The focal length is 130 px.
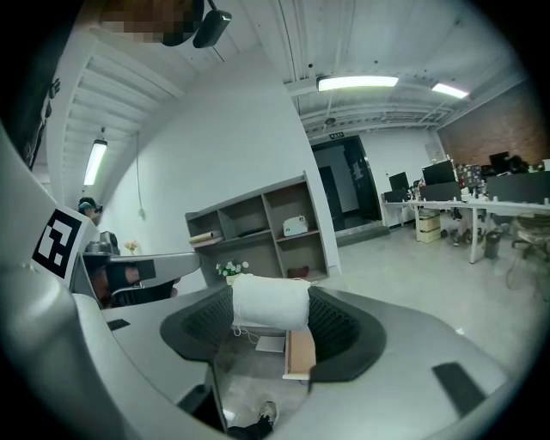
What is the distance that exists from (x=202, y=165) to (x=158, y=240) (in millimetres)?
957

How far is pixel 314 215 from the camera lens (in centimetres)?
67.9

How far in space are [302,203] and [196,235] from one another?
28.41 inches

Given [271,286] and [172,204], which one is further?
[172,204]

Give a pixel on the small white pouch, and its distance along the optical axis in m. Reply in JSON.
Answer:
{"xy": [271, 300], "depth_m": 0.091}

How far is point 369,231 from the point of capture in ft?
8.791

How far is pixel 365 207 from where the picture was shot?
3.157m

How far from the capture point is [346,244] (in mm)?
2792

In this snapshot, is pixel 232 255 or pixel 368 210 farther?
pixel 368 210

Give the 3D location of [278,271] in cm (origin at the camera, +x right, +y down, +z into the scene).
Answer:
(3.1, 32.4, 84.9)

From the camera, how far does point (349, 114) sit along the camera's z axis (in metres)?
1.824

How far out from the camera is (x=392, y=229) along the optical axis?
2.566 metres

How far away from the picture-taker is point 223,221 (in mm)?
786

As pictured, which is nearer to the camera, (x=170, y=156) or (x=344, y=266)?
(x=170, y=156)

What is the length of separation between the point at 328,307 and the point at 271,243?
2.552 feet

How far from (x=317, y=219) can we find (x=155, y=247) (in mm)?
1668

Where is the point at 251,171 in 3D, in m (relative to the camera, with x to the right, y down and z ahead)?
(-0.149, -0.342, 0.797)

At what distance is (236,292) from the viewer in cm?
9.6
